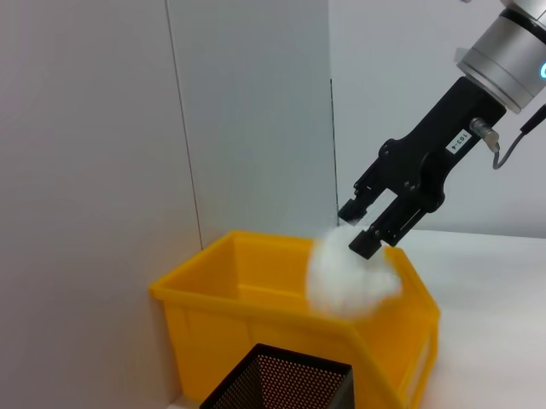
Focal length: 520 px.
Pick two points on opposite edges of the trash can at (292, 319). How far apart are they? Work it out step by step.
Actual span: about 23.9 cm
Endpoints: (165, 316), (437, 324)
Span in pixels = sqrt((437 - 165)^2 + (324 - 316)^2) = 272 px
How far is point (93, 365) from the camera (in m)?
0.395
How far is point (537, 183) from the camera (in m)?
0.765
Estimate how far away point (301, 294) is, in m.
0.530
